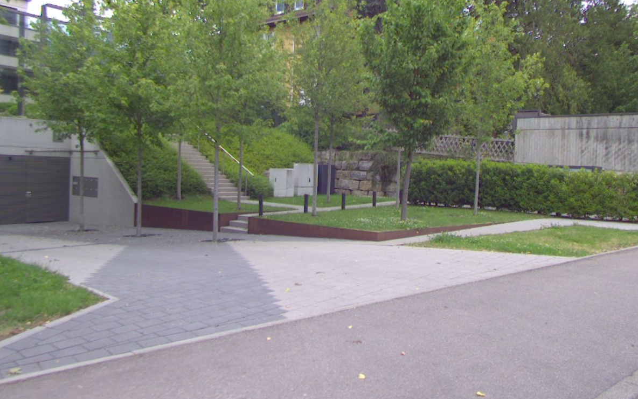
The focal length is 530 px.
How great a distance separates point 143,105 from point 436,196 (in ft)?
37.1

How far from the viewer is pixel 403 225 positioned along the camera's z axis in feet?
41.3

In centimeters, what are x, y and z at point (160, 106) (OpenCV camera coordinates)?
(-362, -205, 1202)

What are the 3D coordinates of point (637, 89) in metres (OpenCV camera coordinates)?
(23.08, -7.68, 39.22)

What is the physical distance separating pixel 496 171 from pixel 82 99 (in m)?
13.3

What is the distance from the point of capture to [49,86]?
1498 centimetres

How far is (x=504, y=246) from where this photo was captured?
31.8 ft

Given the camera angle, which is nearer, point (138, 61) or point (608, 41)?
point (138, 61)

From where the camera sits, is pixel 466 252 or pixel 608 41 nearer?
pixel 466 252

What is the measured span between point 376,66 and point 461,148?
12167 mm

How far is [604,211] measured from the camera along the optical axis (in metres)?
16.8

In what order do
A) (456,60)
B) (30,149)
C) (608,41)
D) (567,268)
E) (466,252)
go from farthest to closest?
1. (608,41)
2. (30,149)
3. (456,60)
4. (466,252)
5. (567,268)

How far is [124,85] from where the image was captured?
40.0 feet

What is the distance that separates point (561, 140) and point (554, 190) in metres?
4.43

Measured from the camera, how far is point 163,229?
15.5 m

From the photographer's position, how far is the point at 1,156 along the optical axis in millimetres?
18346

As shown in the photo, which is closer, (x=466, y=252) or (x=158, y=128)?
(x=466, y=252)

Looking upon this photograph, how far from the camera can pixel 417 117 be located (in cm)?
1250

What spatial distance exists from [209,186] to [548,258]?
1377cm

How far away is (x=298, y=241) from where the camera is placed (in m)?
10.9

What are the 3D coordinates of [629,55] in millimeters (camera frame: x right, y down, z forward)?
(23510, -10536, 40773)

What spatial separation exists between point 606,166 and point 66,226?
18.7 meters

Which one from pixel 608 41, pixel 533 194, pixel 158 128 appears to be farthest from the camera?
pixel 608 41
